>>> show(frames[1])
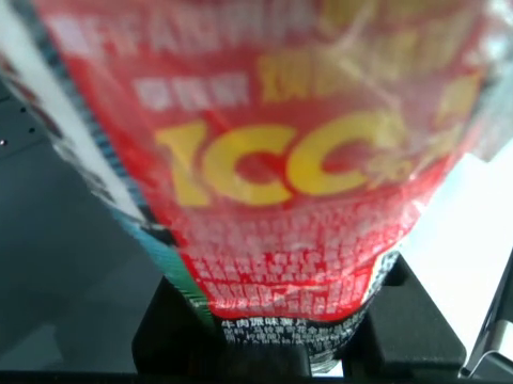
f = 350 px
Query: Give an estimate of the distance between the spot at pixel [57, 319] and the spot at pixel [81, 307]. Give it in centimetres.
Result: 1.6 centimetres.
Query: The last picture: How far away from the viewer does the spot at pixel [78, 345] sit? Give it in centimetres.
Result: 23.6 centimetres.
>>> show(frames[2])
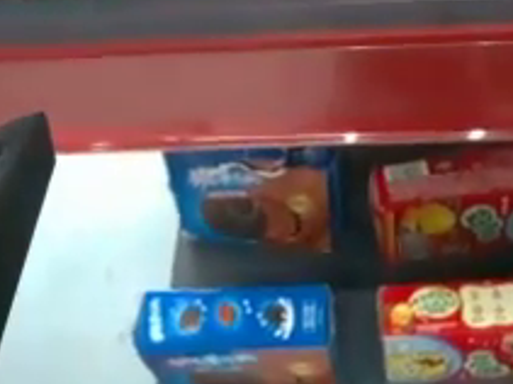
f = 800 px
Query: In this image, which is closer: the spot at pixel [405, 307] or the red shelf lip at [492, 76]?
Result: The red shelf lip at [492, 76].
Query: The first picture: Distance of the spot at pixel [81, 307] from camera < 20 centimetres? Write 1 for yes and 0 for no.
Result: 0
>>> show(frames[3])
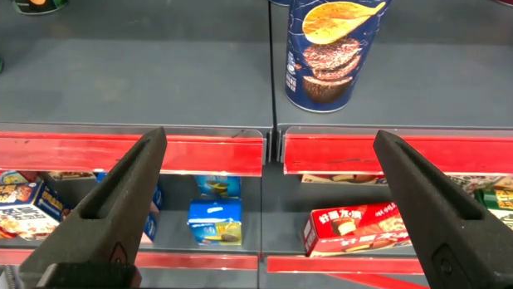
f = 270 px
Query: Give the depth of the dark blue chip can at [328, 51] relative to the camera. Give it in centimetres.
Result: 21.9 centimetres.
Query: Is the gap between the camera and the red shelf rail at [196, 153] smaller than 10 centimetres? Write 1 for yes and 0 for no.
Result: 0
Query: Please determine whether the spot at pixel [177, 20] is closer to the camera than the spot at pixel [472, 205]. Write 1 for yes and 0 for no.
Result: 0
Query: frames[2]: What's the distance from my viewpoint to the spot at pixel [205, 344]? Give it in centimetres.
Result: 55.1 centimetres.
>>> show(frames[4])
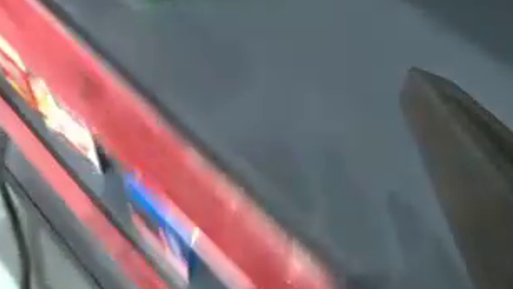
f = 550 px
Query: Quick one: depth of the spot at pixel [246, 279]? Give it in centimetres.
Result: 27.0 centimetres.
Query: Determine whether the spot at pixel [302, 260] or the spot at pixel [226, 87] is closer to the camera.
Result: The spot at pixel [302, 260].
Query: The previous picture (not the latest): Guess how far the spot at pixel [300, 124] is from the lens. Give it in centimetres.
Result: 25.5 centimetres.
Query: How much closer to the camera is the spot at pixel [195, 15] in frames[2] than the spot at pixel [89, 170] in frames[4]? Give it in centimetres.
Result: 43.0 centimetres.
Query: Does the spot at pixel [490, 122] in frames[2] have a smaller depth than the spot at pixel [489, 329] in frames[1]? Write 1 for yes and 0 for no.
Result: 1
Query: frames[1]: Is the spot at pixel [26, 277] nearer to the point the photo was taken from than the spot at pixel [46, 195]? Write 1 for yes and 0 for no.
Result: 1
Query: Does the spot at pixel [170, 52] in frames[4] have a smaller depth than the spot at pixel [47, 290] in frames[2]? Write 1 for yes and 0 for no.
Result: 1
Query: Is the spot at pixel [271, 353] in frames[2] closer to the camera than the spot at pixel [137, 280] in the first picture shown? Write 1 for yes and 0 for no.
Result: 0
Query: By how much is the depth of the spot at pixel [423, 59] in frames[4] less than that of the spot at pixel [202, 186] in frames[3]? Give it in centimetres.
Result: 32.0 centimetres.
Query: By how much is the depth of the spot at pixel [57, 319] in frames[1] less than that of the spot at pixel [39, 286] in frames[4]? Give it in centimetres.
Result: 91.7 centimetres.
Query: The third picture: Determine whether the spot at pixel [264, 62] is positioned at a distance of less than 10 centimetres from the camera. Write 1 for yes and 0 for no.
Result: 0
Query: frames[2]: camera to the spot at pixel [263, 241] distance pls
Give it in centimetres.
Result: 67.5 centimetres.
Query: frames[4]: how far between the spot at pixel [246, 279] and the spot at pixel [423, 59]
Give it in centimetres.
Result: 15.4 centimetres.
